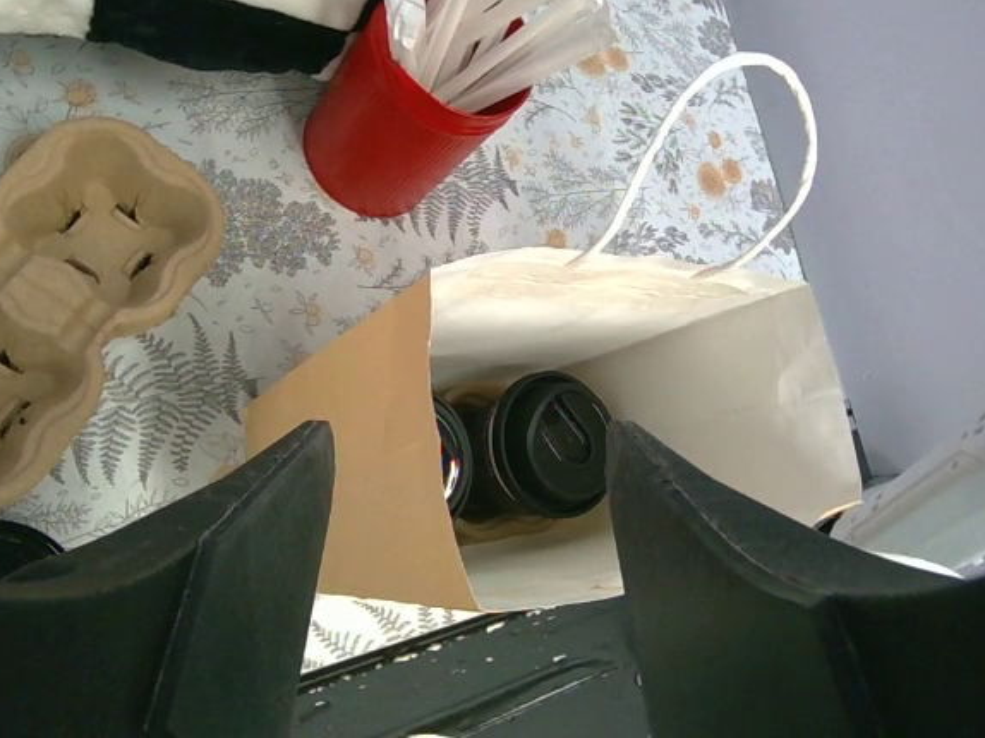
The lateral offset of the cardboard cup carrier from the gripper fingertips is 23.0 cm left.
Moving straight along its axis, the tool tip reaches the level of the cardboard cup carrier after 15.8 cm.
